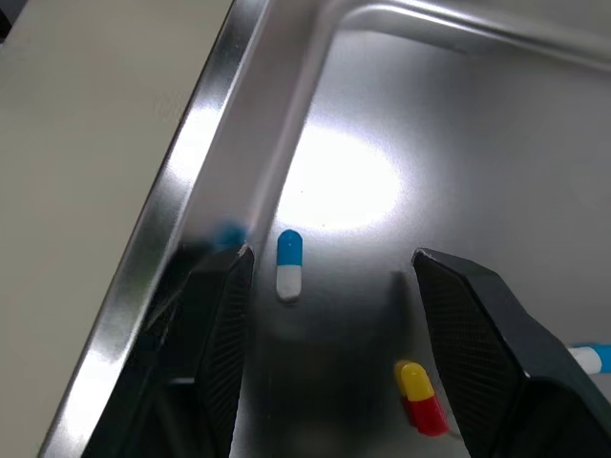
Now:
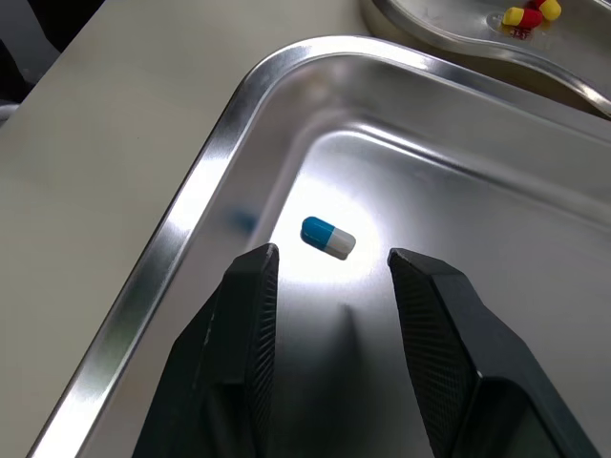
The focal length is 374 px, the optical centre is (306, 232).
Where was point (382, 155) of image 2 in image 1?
[417, 28]
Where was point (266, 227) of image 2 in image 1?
[300, 114]
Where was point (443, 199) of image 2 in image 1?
[488, 71]
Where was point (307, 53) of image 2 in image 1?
out of view
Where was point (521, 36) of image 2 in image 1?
out of view
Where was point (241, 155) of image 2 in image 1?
[266, 30]
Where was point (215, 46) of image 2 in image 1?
out of view
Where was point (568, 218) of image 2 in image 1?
out of view
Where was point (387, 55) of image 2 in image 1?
out of view
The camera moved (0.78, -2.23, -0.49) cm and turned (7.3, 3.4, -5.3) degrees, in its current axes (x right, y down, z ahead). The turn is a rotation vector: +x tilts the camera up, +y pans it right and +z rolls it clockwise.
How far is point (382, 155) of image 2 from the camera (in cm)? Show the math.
Same point in image 1: (417, 28)
Lens distortion: small
Corrected for the turn = (417, 28) rotated by (-7.3, -3.4, 5.3) degrees = (403, 98)
Parallax in y = 98 - 155 = -57 px
Pixels from centre = 98 - 232 = -134 px
Depth = (focal length * move down - pixels from centre * move ahead) / parallax = (374 * (-2.23) - (-134) * (-0.49)) / (-57) = (-834.02 - 65.66) / (-57) = -899.68 / (-57) = 15.8 cm
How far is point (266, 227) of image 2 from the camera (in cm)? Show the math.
Same point in image 1: (300, 114)
Lens distortion: small
Corrected for the turn = (300, 114) rotated by (-7.3, -3.4, 5.3) degrees = (287, 163)
Parallax in y = 163 - 227 = -64 px
Pixels from centre = 163 - 232 = -69 px
Depth = (focal length * move down - pixels from centre * move ahead) / parallax = (374 * (-2.23) - (-69) * (-0.49)) / (-64) = (-834.02 - 33.81) / (-64) = -867.83 / (-64) = 13.6 cm
